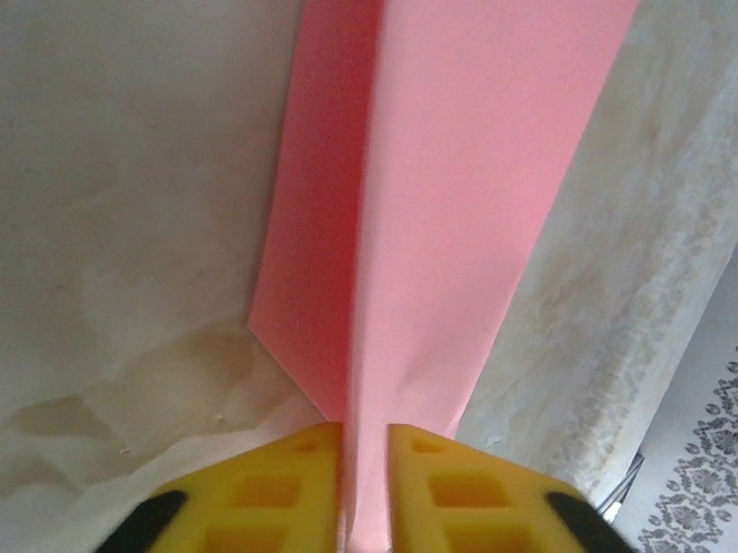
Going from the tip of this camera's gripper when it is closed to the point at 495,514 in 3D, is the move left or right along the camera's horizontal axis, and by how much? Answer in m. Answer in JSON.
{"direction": "right", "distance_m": 0.017}

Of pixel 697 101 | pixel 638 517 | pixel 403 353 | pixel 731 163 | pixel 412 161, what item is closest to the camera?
pixel 412 161

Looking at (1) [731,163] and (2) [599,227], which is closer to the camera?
(2) [599,227]

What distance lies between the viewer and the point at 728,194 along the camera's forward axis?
35.1 cm

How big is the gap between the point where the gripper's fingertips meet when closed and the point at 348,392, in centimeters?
1.9

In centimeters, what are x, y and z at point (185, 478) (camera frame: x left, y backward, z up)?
(2.7, -6.8, -3.0)

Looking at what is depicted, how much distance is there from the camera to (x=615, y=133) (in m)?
0.17

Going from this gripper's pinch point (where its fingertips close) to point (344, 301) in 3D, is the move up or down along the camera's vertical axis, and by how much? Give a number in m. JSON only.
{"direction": "up", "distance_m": 0.030}

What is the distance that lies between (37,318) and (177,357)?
0.077ft

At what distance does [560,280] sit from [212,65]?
0.534 ft

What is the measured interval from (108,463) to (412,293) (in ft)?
0.25

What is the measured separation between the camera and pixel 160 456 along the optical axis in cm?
8.7

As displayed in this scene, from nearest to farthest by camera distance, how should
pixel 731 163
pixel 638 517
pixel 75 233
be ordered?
pixel 75 233 → pixel 731 163 → pixel 638 517

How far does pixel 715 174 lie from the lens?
29.9 cm

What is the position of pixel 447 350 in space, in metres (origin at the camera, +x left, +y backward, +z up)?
(-0.027, -0.142, -0.022)

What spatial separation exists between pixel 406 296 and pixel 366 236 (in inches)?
0.98

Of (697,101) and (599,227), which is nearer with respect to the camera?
(599,227)

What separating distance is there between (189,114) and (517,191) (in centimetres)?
9.8

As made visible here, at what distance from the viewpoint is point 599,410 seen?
32.5 centimetres

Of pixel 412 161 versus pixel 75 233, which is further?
pixel 412 161

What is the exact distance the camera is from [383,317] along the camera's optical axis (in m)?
0.11

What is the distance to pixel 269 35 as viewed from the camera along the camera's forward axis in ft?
0.23

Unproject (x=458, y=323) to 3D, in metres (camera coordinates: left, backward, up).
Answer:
(-0.030, -0.140, -0.013)

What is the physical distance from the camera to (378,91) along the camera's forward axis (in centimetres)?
8.7

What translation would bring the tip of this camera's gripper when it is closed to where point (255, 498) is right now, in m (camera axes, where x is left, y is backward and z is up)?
(0.018, 0.021, -0.001)

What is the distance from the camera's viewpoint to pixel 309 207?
87mm
